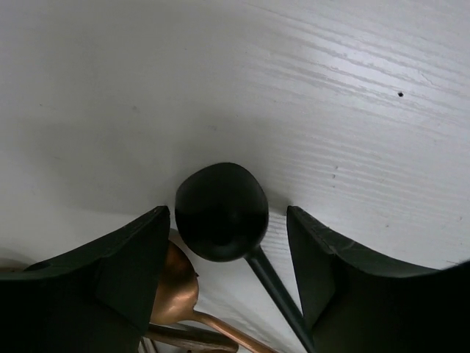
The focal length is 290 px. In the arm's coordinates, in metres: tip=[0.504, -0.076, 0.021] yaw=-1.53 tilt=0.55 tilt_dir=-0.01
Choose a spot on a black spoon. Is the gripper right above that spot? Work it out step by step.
Black spoon: pixel (221, 209)
Spot straight below the gripper: (225, 211)
Offset right in the picture ≈ -0.002 m
Offset up in the picture ≈ 0.011 m
Picture right, in the arm's axes = (cos(yaw), sin(yaw)) = (cos(-1.53), sin(-1.53)) = (0.041, -0.999)
Picture up, in the arm's axes = (-sin(yaw), cos(yaw)) = (0.999, 0.041)
Move = offset right × picture right + offset up × picture up = -0.002 × (0.041, -0.999) + 0.011 × (0.999, 0.041) = (0.011, 0.002) m
New position = tip + move = (0.504, -0.076) + (0.011, 0.002) = (0.515, -0.074) m
Distance to move = √(0.011² + 0.002²) = 0.011 m
Lined up (within 0.02 m)? 0.011 < 0.02, so yes
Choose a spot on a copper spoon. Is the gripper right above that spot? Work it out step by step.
Copper spoon: pixel (177, 294)
Spot straight below the gripper: (225, 211)
Offset right in the picture ≈ -0.027 m
Offset up in the picture ≈ -0.042 m
Picture right, in the arm's axes = (cos(yaw), sin(yaw)) = (cos(-1.53), sin(-1.53)) = (0.041, -0.999)
Picture up, in the arm's axes = (-sin(yaw), cos(yaw)) = (0.999, 0.041)
Move = offset right × picture right + offset up × picture up = -0.027 × (0.041, -0.999) + (-0.042) × (0.999, 0.041) = (-0.043, 0.025) m
New position = tip + move = (0.504, -0.076) + (-0.043, 0.025) = (0.461, -0.051) m
Distance to move = √((-0.043)² + 0.025²) = 0.050 m
Lined up (within 0.02 m)? 0.050 ≥ 0.02, so no
